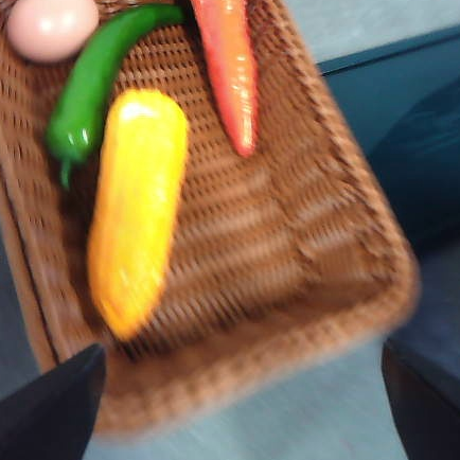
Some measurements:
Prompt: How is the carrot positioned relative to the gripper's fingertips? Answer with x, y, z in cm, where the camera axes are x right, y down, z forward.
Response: -1.7, -17.9, 18.8

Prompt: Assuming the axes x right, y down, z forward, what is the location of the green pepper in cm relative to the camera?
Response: -9.9, -5.9, 28.0

